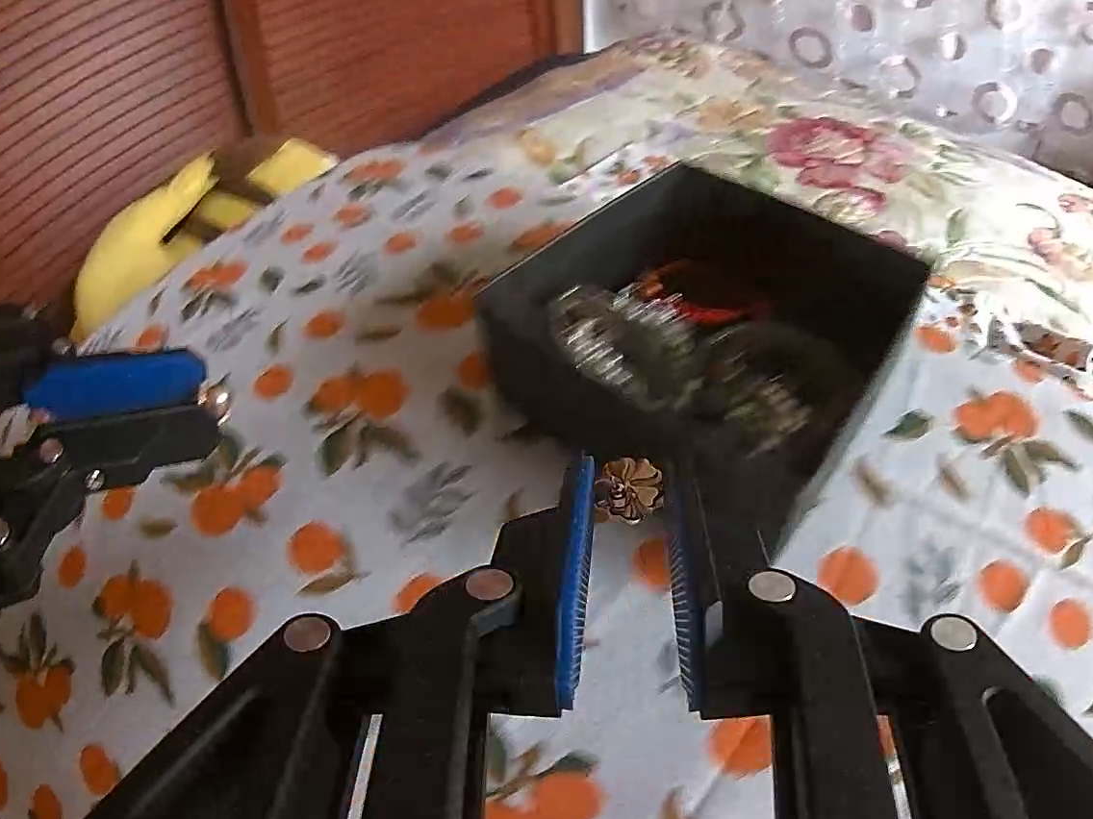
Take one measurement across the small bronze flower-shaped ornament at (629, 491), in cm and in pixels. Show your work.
Physical span ≈ 1.5 cm
Endpoints: (629, 458), (629, 523)
Span in the image = 523 - 458 = 65 px
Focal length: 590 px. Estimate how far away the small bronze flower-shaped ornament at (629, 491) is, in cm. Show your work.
Depth = focal length · physical span / span in the image = 590 · 1.5 / 65 = 13.6 cm
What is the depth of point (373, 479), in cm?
20.6
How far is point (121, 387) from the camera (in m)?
0.12
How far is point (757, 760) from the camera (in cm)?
13.4
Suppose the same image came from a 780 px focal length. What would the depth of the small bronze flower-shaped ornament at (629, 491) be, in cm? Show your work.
Depth = focal length · physical span / span in the image = 780 · 1.5 / 65 = 18.0 cm
